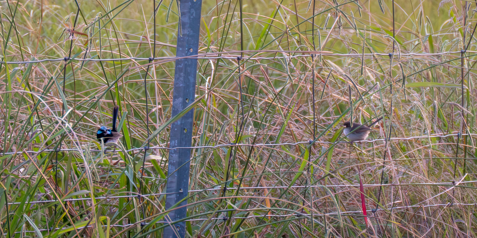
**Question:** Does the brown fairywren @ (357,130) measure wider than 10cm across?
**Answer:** No.

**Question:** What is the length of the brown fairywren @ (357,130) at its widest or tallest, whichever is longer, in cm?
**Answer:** Roughly 13.0cm at its longest.

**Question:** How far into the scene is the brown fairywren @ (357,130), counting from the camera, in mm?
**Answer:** I'd say 1182mm.

